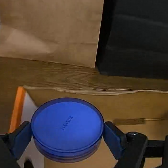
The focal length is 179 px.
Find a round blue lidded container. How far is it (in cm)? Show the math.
Pixel: (67, 127)
Edge pixels: (31, 134), (104, 126)
Span in the image = sqrt((104 - 31)^2 + (134 - 126)^2) = 73 px
True span ≈ 5.6 cm
Distance = focal length * true span / span in the image = 179 * 5.6 / 73 = 13.7 cm
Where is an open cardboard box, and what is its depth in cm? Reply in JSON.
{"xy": [116, 100], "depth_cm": 23.9}
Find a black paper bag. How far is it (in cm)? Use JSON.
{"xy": [164, 13], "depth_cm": 26.6}
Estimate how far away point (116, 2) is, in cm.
26.1
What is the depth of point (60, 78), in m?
0.33
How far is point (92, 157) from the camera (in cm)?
22.2
